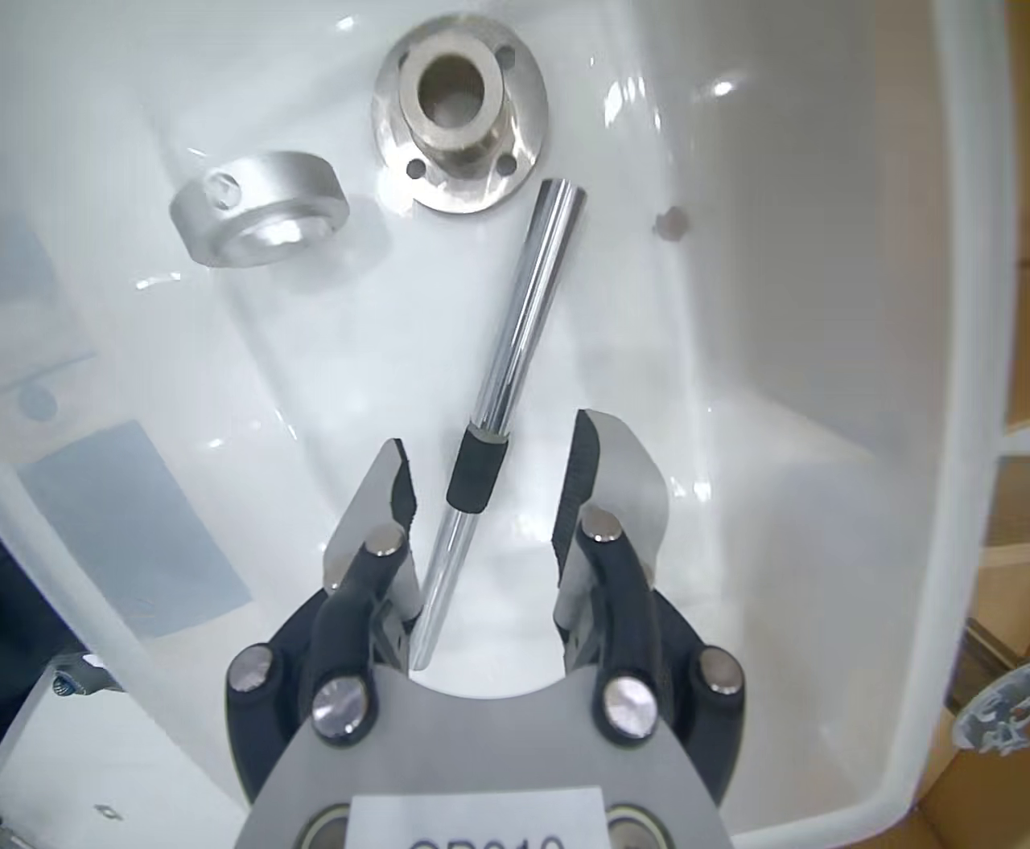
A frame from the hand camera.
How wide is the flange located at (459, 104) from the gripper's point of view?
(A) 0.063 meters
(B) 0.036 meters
A
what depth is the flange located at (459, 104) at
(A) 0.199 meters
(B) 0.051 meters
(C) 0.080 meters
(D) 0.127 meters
D
